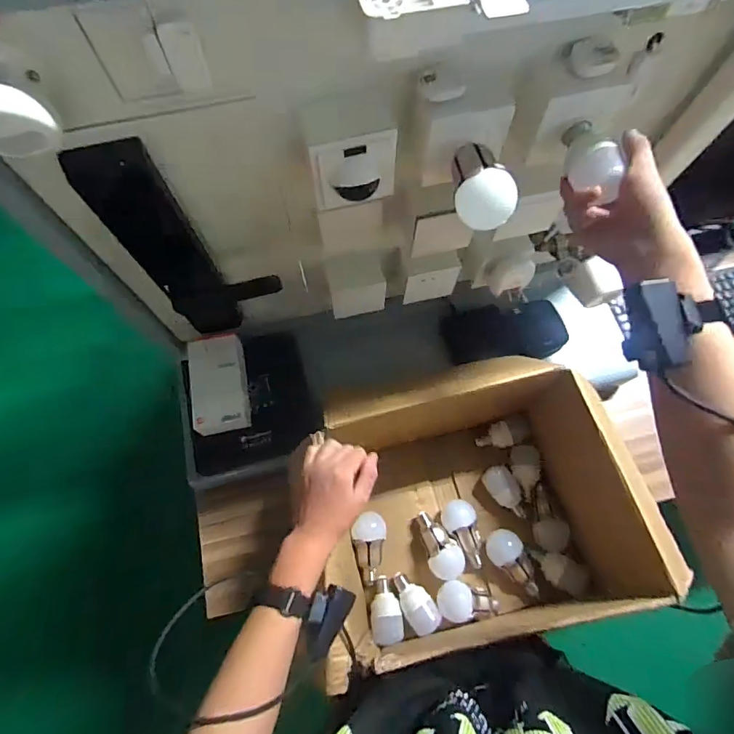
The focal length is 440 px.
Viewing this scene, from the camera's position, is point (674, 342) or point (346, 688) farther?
point (346, 688)

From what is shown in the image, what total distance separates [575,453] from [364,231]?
46.9 cm

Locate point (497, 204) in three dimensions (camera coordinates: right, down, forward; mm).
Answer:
(125, -156, 423)

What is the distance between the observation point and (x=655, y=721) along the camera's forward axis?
291 millimetres

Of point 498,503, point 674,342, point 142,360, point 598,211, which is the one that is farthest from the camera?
point 142,360

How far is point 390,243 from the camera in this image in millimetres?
654

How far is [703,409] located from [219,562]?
750 millimetres

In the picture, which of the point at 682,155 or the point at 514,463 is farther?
the point at 514,463

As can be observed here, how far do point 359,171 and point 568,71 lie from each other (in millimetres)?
235

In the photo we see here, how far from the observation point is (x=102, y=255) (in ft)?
1.746

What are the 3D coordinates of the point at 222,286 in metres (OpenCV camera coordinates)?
(-0.216, -0.120, 0.656)

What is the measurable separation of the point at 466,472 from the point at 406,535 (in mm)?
157

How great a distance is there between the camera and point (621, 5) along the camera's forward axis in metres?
0.372

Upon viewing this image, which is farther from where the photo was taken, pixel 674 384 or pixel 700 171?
pixel 700 171

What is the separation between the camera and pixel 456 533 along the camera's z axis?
2.429 ft

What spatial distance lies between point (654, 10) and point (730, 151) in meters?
1.119

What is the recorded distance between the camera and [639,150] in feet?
1.335

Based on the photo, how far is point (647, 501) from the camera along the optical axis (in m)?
0.546

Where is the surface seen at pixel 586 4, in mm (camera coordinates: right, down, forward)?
(186, -308, 374)

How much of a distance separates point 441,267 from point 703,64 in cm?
38.0

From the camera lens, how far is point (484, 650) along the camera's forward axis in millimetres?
533

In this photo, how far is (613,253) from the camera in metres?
0.417

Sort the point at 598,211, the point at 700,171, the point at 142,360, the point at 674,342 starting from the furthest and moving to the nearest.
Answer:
the point at 142,360, the point at 700,171, the point at 598,211, the point at 674,342
